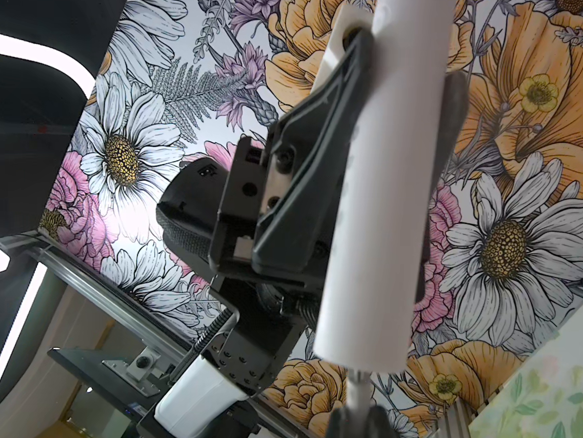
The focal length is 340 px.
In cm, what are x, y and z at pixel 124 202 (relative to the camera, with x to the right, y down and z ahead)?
(-33.0, -3.2, 78.7)

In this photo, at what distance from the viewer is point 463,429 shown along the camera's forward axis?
0.57m

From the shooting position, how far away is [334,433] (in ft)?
0.27

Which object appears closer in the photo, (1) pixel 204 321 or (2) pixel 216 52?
(2) pixel 216 52

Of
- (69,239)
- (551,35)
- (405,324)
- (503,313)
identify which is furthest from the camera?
(69,239)

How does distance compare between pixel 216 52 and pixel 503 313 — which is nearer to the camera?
pixel 503 313

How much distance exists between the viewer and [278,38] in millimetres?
635

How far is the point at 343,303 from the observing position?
0.303ft

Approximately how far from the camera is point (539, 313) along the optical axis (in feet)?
1.81

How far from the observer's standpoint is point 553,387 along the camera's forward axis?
43.6 cm

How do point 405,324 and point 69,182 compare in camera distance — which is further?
point 69,182

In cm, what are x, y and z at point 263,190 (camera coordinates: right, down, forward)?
(-1.1, -1.2, 16.0)

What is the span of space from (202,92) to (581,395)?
760mm

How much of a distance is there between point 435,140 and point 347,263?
4.2 cm

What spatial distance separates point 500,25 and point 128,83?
0.68m

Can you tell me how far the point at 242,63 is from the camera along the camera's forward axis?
66.3 cm

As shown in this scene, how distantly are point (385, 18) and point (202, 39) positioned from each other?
2.151 ft

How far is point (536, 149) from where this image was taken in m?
0.51

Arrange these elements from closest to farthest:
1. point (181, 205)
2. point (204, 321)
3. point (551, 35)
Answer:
point (181, 205), point (551, 35), point (204, 321)

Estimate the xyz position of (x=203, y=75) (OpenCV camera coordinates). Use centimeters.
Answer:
(-15.4, -24.9, 69.0)

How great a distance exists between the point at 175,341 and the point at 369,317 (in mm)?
755

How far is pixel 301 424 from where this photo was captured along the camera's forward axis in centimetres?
73.1

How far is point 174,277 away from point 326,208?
70.5cm
